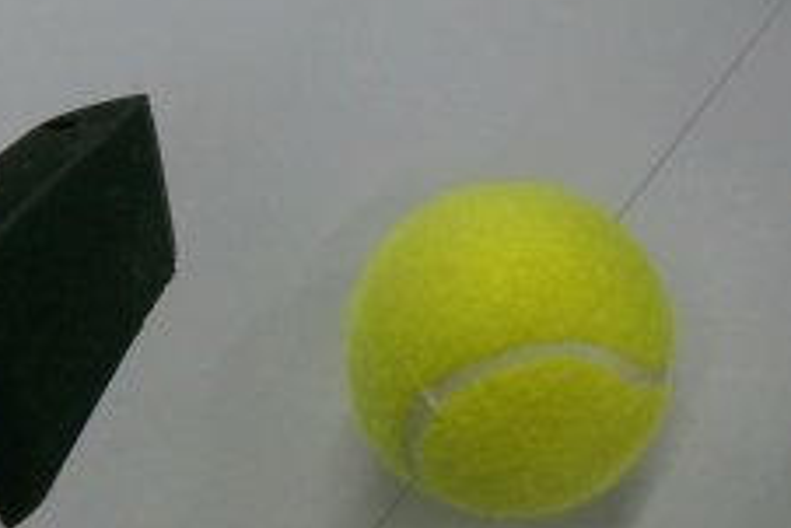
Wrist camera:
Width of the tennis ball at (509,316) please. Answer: Maybe 5.9cm.
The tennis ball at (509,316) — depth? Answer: That's 12.8cm.
